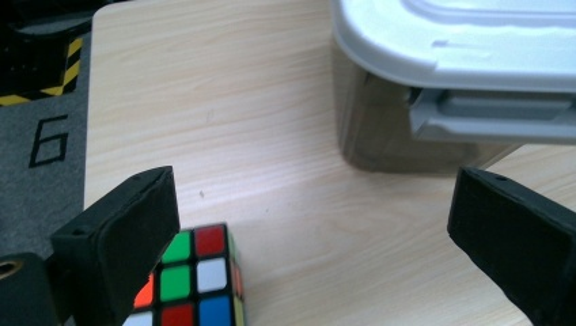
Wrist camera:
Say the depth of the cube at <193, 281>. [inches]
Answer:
Approximately 5.7 in
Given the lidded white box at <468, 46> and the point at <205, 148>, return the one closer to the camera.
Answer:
The lidded white box at <468, 46>
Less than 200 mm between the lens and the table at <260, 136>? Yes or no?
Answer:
No
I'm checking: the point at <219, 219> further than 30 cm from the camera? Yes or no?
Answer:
No
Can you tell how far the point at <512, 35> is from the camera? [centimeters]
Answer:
Approximately 13.4 cm
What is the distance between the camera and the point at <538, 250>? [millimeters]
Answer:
Approximately 65 mm
